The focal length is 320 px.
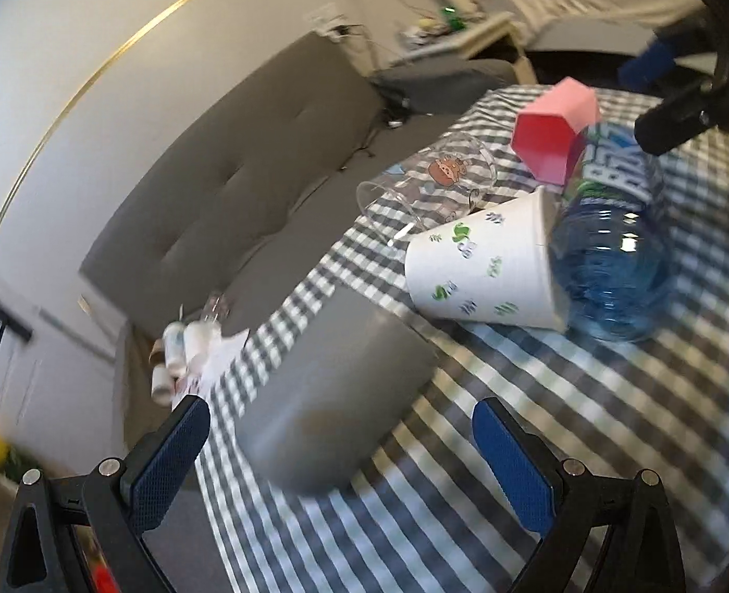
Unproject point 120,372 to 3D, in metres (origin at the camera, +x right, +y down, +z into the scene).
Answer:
(-0.717, 0.219, 0.725)

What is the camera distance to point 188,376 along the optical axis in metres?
0.757

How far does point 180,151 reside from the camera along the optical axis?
0.797m

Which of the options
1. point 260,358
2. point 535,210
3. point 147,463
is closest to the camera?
point 147,463

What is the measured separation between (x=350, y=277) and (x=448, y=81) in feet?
2.664

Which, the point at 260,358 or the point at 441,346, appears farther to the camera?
the point at 260,358

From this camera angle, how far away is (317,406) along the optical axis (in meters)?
0.129

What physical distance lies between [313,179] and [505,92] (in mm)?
762

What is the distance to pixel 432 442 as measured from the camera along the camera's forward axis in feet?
0.487

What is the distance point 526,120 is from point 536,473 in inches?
8.80

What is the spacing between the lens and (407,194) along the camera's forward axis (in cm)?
20.3

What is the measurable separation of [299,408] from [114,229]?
1.030 m

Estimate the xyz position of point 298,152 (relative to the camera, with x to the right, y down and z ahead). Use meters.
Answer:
(-0.204, -0.465, 0.942)

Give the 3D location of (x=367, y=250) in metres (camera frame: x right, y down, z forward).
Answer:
(0.003, -0.040, 0.278)

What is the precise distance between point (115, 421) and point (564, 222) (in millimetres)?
925

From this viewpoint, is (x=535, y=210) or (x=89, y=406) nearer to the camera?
(x=535, y=210)

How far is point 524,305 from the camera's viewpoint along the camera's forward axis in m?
0.130

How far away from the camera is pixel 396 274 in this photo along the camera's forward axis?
23.9cm

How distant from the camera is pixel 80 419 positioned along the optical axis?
37.20 inches

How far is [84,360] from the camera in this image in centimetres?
90.0

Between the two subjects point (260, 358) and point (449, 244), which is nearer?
point (449, 244)

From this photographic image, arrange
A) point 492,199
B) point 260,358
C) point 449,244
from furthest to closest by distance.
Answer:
point 260,358 → point 492,199 → point 449,244

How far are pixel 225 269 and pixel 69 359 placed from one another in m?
0.809
